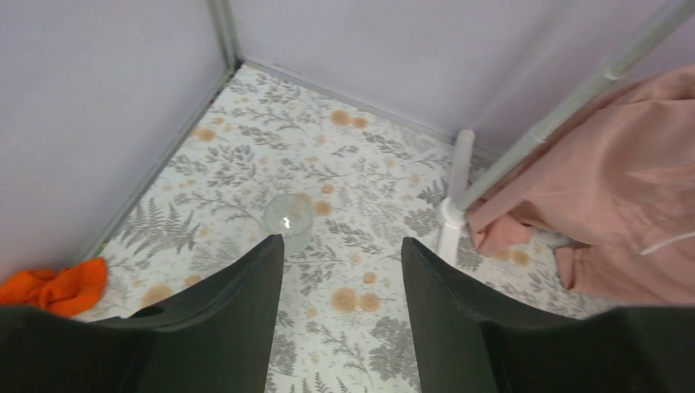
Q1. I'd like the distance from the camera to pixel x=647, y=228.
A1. approximately 48.7 centimetres

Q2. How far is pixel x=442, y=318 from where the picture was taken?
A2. approximately 8.8 centimetres

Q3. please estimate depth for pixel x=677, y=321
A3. approximately 3.4 centimetres

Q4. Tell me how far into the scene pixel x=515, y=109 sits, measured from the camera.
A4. approximately 61.7 centimetres

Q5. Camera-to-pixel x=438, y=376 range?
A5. approximately 9.3 centimetres

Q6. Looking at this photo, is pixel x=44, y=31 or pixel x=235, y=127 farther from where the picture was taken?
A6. pixel x=235, y=127

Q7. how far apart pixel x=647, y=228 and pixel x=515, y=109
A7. approximately 26.9 centimetres

